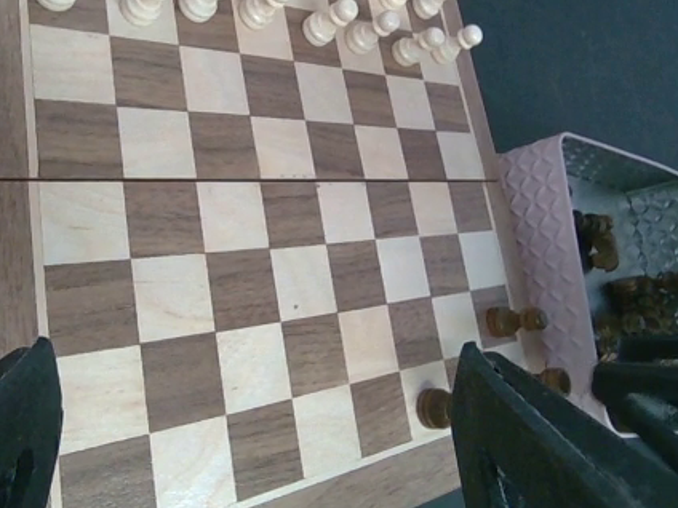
Of the board at (x=247, y=226) and the dark square at (x=179, y=366), the manipulator's fingertips sit nearer to the dark square.
